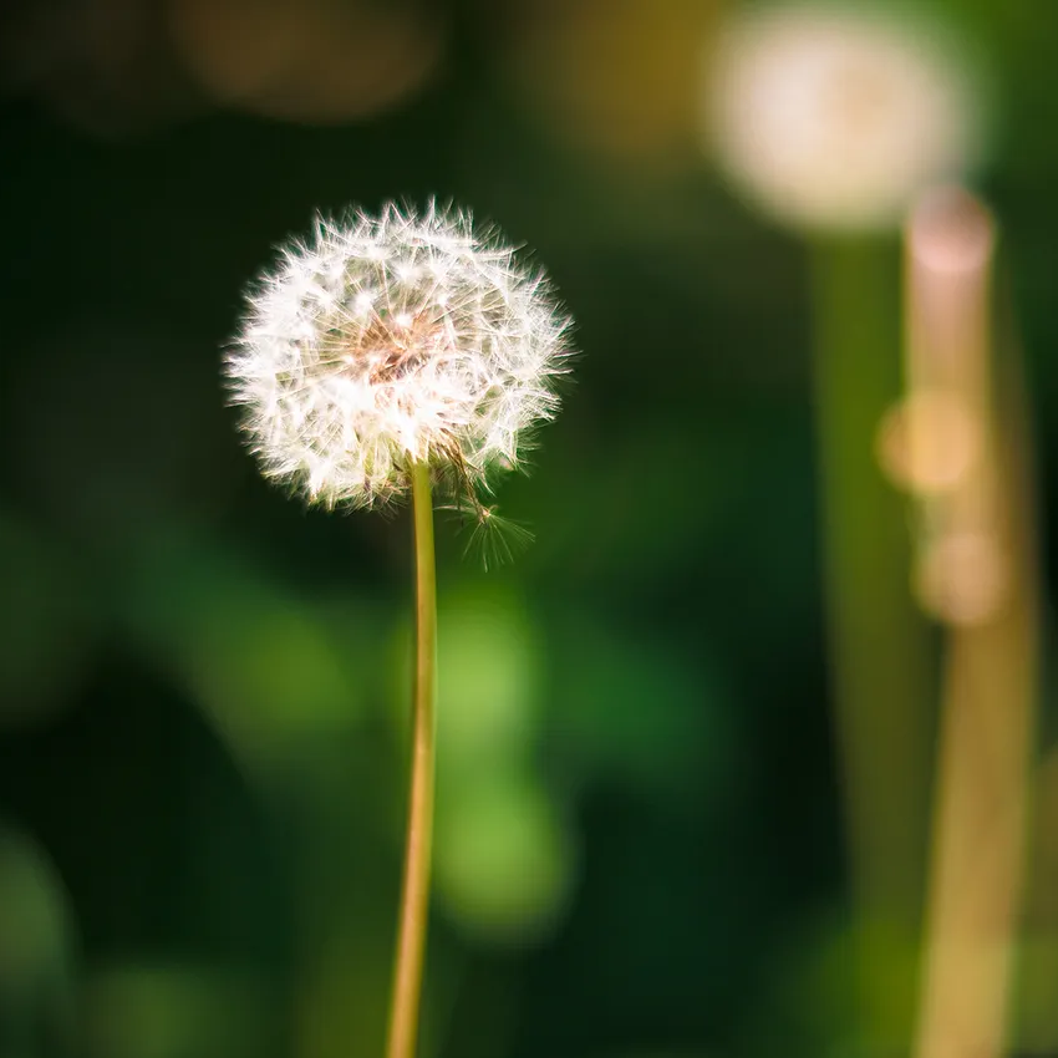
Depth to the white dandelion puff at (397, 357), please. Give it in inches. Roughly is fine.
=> 8 in
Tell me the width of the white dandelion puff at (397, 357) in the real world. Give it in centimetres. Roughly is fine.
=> 4 cm
